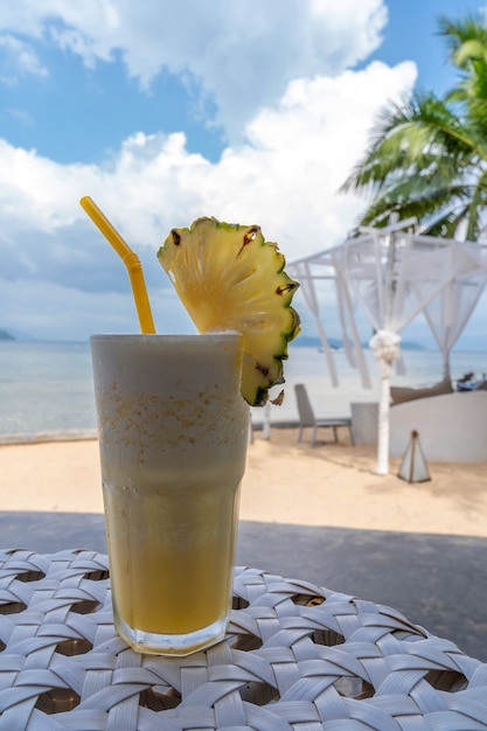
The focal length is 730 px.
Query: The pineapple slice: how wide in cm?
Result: That'd be about 5.0 cm.
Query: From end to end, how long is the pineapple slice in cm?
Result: About 9.2 cm, I think.
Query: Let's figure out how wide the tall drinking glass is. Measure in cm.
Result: About 6.7 cm, judging by the image.
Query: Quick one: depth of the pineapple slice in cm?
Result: 34.0 cm or so.
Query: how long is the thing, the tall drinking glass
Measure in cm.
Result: around 15.5 cm
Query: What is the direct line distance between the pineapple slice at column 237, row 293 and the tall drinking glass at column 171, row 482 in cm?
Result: About 9.7 cm apart.
